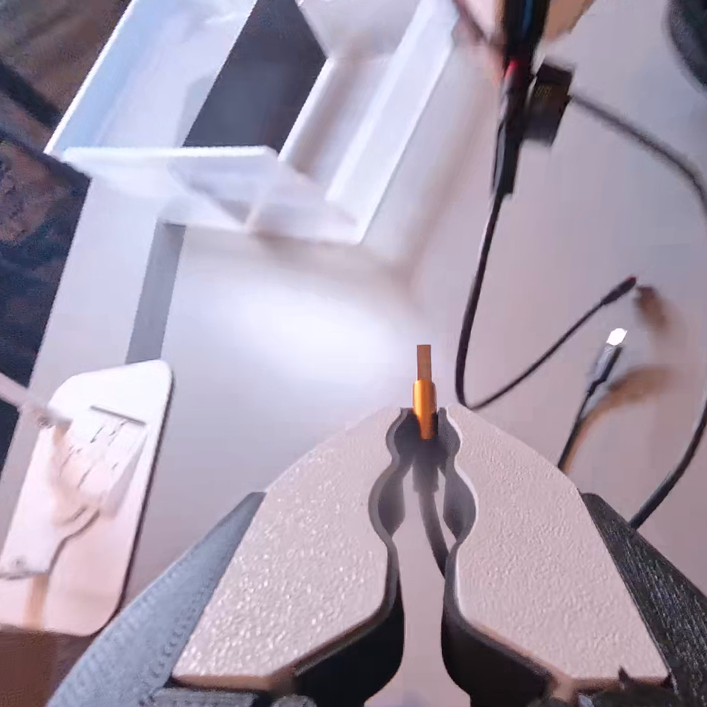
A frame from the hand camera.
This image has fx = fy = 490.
point (0, 651) vs point (227, 639) closest - Point (227, 639).
point (643, 696) vs point (172, 453) closest - Point (643, 696).
point (347, 296) vs point (604, 314) closest - Point (604, 314).
lens-to-point (525, 504) distance - 8.5 cm.
